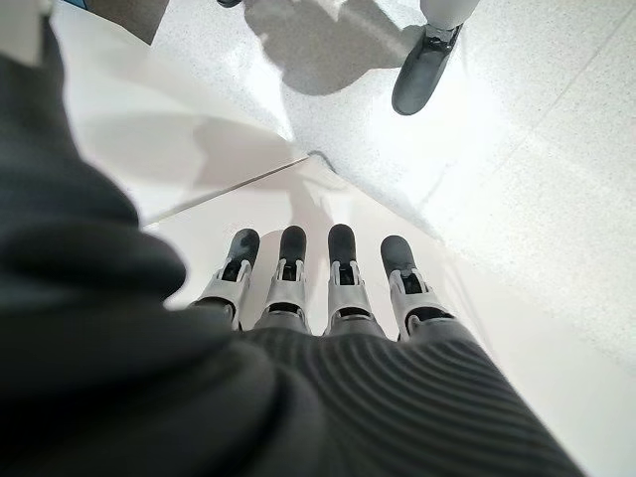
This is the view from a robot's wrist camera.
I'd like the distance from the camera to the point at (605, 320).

about 54.7 centimetres

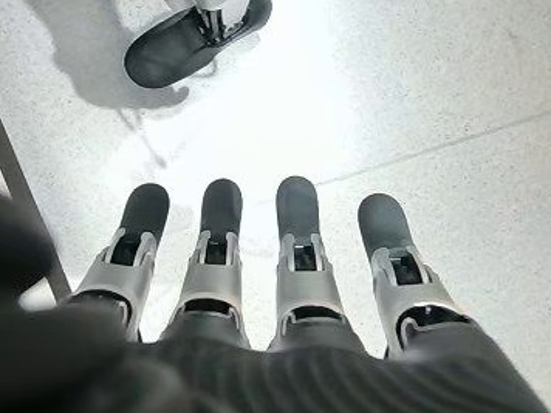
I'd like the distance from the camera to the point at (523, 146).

about 62.0 centimetres

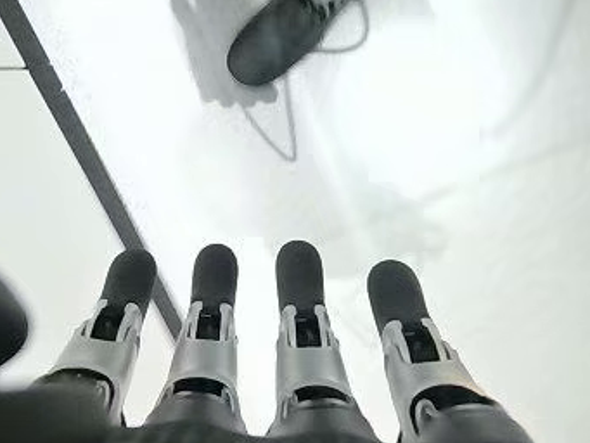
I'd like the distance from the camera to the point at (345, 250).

about 59.5 centimetres

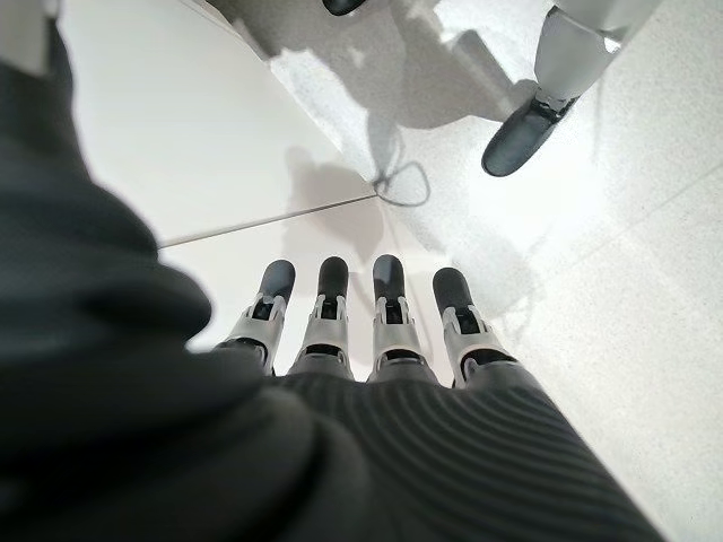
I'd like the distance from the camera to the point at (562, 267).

about 56.1 centimetres

